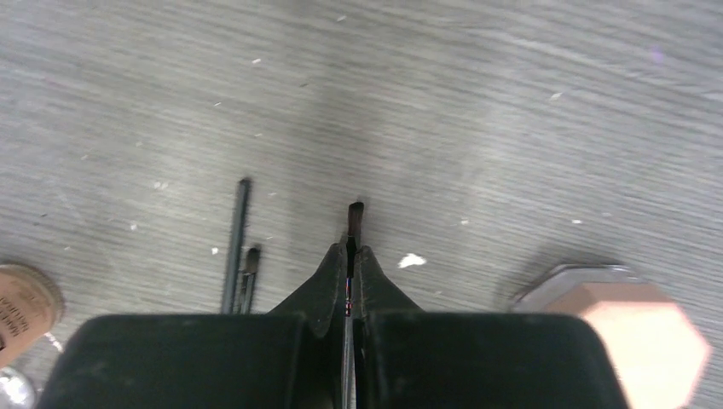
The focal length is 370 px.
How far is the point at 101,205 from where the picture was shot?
15.0cm

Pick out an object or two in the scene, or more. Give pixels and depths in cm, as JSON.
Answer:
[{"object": "desk", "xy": [477, 102], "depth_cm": 13.3}, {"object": "thin stick", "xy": [355, 217], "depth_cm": 14.8}, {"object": "pink-brown octagonal compact", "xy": [639, 333], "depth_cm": 13.0}]

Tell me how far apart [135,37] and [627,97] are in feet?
0.576

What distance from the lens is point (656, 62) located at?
0.127m

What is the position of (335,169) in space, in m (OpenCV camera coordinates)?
(-0.008, -0.015, 0.142)

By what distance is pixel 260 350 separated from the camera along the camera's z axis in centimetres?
3.2

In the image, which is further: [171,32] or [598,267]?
[598,267]

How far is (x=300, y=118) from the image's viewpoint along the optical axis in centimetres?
13.6

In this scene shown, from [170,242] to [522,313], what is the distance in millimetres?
153

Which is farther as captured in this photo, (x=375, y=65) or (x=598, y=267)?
(x=598, y=267)

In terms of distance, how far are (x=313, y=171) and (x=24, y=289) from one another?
131 mm

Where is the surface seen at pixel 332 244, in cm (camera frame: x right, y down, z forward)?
(-0.9, 1.4, 14.5)

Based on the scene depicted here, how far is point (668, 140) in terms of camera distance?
5.34 inches

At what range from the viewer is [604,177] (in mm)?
141

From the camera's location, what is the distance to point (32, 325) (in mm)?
151

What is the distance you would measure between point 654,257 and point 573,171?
5.5cm

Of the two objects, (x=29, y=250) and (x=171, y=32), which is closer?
(x=171, y=32)

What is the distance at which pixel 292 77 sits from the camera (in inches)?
5.16
